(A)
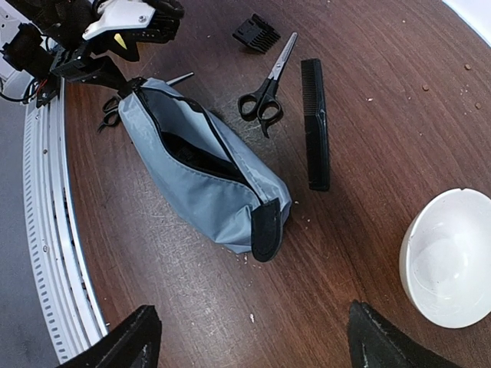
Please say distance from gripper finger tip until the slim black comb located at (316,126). 228 mm
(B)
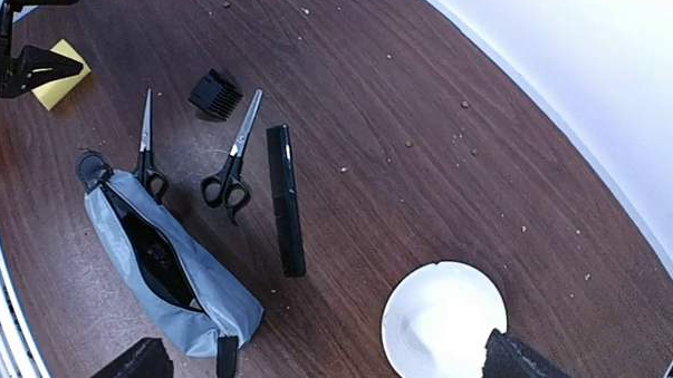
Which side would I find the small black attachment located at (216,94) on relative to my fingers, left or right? left
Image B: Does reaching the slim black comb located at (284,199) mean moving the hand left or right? left
